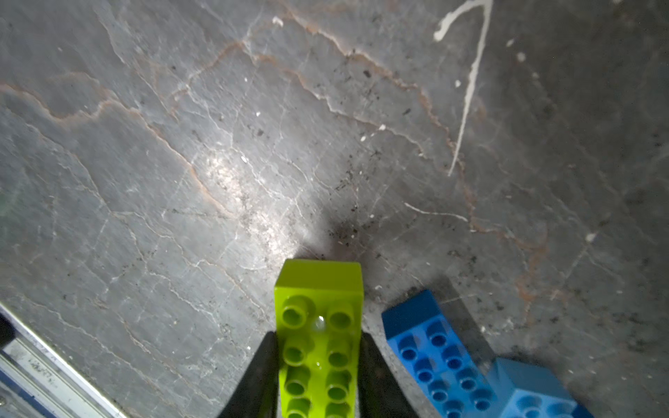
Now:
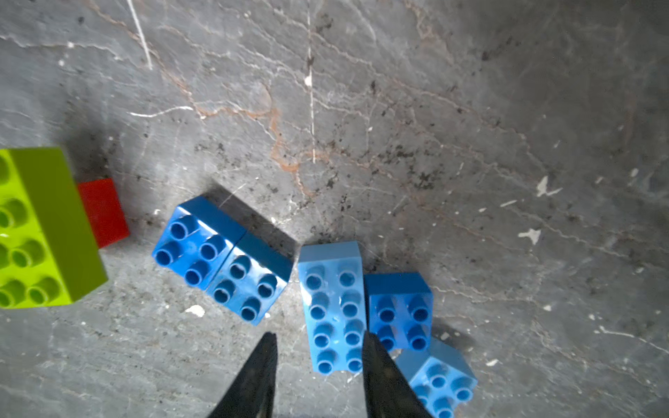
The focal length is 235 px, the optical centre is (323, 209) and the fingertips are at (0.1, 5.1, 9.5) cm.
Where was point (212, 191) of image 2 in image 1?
[441, 289]
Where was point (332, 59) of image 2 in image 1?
[623, 229]
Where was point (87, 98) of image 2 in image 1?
[371, 176]
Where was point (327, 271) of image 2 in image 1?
[542, 406]
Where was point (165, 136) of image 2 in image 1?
[426, 233]
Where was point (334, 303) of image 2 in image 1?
out of view
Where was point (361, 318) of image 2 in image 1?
out of view
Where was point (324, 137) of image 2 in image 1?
[574, 284]
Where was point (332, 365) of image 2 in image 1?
out of view
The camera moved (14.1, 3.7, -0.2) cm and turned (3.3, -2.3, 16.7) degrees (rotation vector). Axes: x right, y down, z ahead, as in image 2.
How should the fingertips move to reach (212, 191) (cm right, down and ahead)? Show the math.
In image 1: (441, 289)
Lens distortion: small
Without the rotation = (441, 289) rotated by (-3.3, 2.3, -16.7) degrees = (476, 266)
Parallax in x = 476 - 212 = 264 px
Pixels from centre = 476 - 323 = 153 px
Depth = (focal length * move right - pixels from centre * move ahead) / parallax = (235 * 14.1 - 153 * (-0.2)) / 264 = (3313.5 - (-30.6)) / 264 = 3344.1 / 264 = 12.7 cm
Right of the camera = (x - centre x) * depth / focal length = (212 - 323) * 12.7 / 235 = -6.0 cm
Down from the camera = (y - centre y) * depth / focal length = (191 - 209) * 12.7 / 235 = -1.0 cm
From the fingertips = (right, down, depth) - fingertips = (-6.0, -1.0, 12.7) - (0.1, 5.1, 9.5) = (-6.1, -6.1, 3.2) cm
Between the fingers? no
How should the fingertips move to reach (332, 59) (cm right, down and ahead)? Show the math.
In image 1: (623, 229)
Lens distortion: small
Without the rotation = (623, 229) rotated by (-3.3, 2.3, -16.7) degrees = (642, 151)
Parallax in x = 642 - 332 = 310 px
Pixels from centre = 642 - 323 = 319 px
Depth = (focal length * move right - pixels from centre * move ahead) / parallax = (235 * 14.1 - 319 * (-0.2)) / 310 = (3313.5 - (-63.8)) / 310 = 3377.3 / 310 = 10.9 cm
Right of the camera: about 0.4 cm
Down from the camera: about -6.5 cm
From the fingertips = (right, down, depth) - fingertips = (0.4, -6.5, 10.9) - (0.1, 5.1, 9.5) = (0.3, -11.6, 1.4) cm
Between the fingers? no
